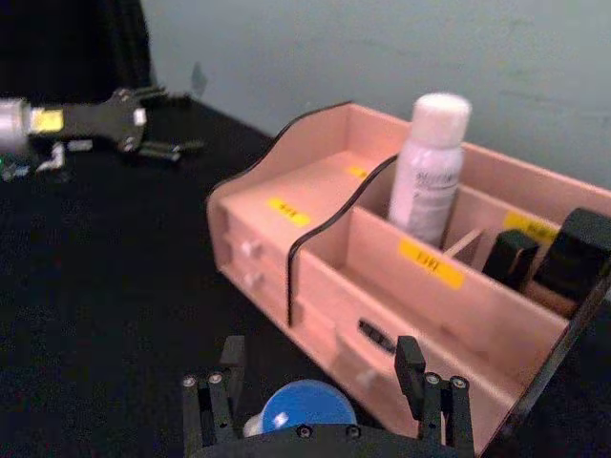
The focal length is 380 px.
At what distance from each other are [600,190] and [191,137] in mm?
588

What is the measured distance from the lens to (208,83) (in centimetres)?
77.4

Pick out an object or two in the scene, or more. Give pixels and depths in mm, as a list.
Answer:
- blue lid (307, 409): 216 mm
- white bottle (431, 171): 251 mm

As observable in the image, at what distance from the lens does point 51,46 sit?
2.564ft

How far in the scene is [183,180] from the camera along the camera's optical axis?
0.540 metres

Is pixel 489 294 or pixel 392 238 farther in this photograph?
pixel 392 238

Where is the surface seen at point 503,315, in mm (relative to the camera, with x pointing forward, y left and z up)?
(229, -123, -53)

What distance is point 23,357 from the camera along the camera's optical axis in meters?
0.303

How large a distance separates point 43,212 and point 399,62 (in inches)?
18.71

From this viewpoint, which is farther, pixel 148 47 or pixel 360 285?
pixel 148 47

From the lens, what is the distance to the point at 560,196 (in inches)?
11.06

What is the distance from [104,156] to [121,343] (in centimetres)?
38.5

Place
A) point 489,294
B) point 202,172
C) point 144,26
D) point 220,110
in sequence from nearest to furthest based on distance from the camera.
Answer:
point 489,294, point 202,172, point 220,110, point 144,26

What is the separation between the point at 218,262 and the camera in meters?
0.379

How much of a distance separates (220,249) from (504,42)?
13.28 inches

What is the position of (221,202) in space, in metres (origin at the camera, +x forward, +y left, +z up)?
(0.340, 0.074, 0.024)

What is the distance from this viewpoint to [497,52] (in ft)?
1.183

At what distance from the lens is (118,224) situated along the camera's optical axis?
45.1 cm
